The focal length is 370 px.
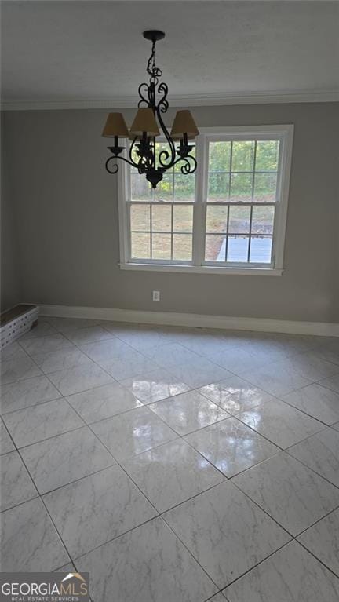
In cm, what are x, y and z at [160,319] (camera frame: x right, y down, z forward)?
(-11, 21, 446)

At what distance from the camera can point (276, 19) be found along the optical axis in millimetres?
2072

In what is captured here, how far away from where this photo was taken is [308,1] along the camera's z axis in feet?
6.18

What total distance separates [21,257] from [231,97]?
9.69 feet

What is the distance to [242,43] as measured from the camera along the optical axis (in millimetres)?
2393

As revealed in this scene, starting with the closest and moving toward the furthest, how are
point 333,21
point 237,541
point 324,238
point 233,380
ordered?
point 237,541
point 333,21
point 233,380
point 324,238

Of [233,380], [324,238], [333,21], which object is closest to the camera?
[333,21]

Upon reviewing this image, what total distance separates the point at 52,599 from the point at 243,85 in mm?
3801

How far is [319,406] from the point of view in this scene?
9.14ft

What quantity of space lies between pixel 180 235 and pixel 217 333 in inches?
46.2

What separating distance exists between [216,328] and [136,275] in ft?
3.65

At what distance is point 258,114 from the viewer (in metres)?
3.72

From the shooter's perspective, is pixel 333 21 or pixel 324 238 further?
pixel 324 238

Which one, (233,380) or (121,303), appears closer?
(233,380)

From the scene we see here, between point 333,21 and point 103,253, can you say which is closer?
point 333,21

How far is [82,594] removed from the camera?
1.48 m

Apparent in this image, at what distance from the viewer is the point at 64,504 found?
190 centimetres

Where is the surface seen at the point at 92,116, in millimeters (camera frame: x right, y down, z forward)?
(-812, -1956, 3977)

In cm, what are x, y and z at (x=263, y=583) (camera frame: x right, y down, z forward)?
(38, 114, 152)

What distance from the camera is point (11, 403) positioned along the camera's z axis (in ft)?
9.14

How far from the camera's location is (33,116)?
13.4 feet

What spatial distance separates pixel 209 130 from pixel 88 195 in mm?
1485

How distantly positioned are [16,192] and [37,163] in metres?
0.43
